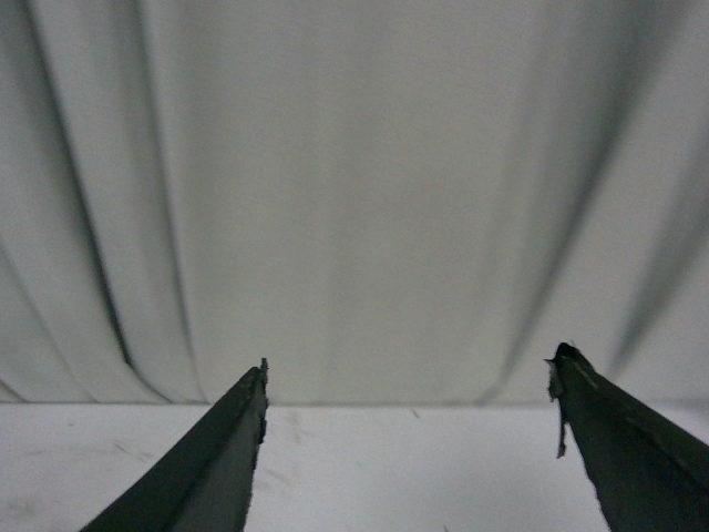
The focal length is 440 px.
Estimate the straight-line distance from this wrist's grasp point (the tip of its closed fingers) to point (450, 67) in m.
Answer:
0.250

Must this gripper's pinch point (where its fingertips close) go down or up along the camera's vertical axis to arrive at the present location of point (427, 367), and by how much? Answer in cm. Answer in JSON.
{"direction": "down", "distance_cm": 8.2}

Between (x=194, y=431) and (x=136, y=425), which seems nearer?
(x=194, y=431)

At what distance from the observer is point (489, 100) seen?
11.90 inches

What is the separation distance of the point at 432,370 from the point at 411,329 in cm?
7.5

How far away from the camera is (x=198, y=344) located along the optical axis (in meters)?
0.433

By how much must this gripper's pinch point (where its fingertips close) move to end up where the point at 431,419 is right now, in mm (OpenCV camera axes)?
(84, 155, 427)

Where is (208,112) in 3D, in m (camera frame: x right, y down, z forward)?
(-0.099, -0.108, 0.299)

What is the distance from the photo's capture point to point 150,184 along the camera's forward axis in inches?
12.90

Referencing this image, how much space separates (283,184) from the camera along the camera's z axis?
0.337 m

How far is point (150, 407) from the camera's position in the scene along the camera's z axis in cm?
52.0

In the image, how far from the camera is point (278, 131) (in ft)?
1.022

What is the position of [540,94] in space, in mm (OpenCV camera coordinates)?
(128, -122, 303)

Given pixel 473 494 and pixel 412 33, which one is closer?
pixel 412 33

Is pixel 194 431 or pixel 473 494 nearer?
pixel 194 431

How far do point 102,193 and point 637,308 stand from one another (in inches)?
19.45

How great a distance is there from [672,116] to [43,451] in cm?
65.5

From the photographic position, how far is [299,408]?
1.746ft

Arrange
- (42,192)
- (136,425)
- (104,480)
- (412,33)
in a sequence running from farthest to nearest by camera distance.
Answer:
1. (136,425)
2. (104,480)
3. (42,192)
4. (412,33)

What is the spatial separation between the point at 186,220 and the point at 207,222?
0.052 ft

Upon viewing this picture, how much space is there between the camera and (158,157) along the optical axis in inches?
12.44

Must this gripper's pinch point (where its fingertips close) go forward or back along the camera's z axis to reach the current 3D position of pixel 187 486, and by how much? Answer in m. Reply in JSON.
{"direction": "back", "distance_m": 0.035}

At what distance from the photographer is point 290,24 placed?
27.2cm

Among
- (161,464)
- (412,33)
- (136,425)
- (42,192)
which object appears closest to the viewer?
(161,464)

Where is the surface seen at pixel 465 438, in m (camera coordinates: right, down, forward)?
(0.128, 0.193, 0.507)

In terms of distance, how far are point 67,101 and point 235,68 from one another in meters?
0.112

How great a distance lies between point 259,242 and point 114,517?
31.4cm
